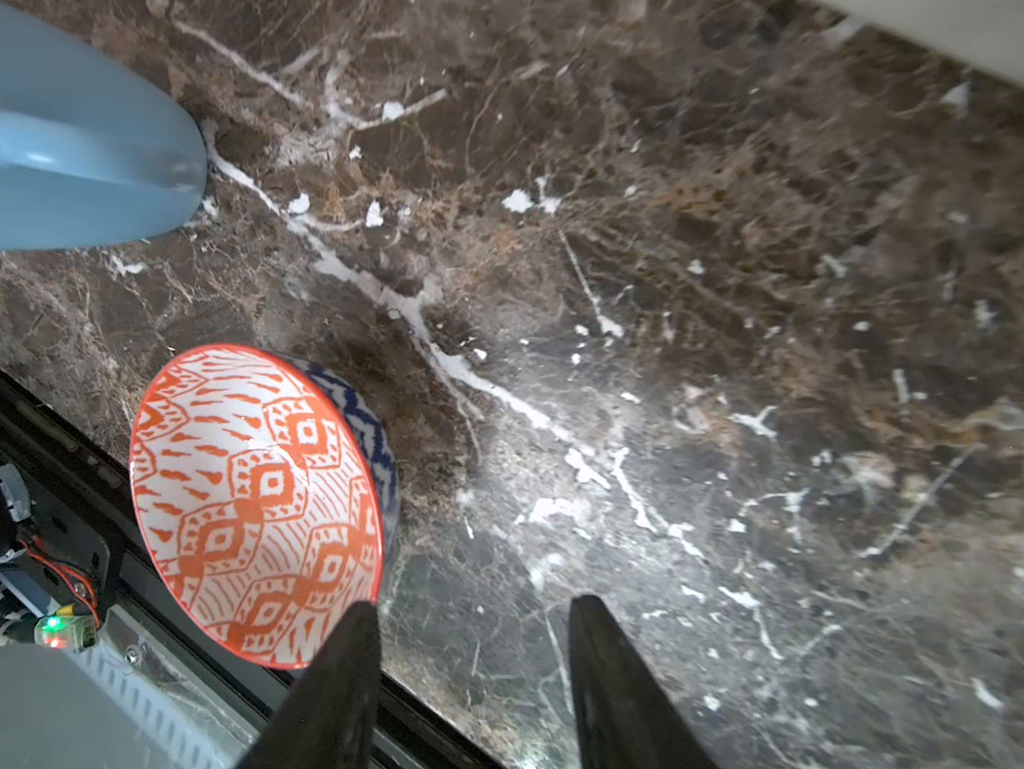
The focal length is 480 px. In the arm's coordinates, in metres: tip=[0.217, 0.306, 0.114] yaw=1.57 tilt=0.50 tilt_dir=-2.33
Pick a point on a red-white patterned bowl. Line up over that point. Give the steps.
Red-white patterned bowl: pixel (256, 506)
Spot straight below the gripper: (565, 454)
Error right in the picture ≈ -0.139 m
Error up in the picture ≈ -0.033 m
Picture right, in the arm's axes = (cos(yaw), sin(yaw)) = (cos(1.57), sin(1.57)) = (0.001, 1.000)
Picture up, in the arm's axes = (-sin(yaw), cos(yaw)) = (-1.000, 0.001)
Move = error right × picture right + error up × picture up = -0.139 × (0.001, 1.000) + (-0.033) × (-1.000, 0.001) = (0.033, -0.139) m
Target = tip + move = (0.217, 0.306) + (0.033, -0.139) = (0.250, 0.167) m
Distance to move = √(0.033² + (-0.139)²) = 0.143 m
Already lined up (within 0.02 m)? 0.143 ≥ 0.02, so no
